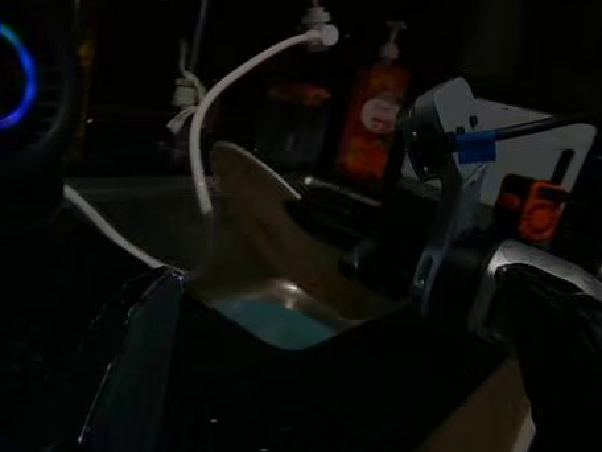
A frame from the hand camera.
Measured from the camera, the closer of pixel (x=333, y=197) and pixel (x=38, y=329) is pixel (x=38, y=329).
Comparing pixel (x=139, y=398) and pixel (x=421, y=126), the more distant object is pixel (x=421, y=126).
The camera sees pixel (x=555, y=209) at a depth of 0.733 m.
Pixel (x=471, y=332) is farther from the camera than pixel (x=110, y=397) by 0.247 m.
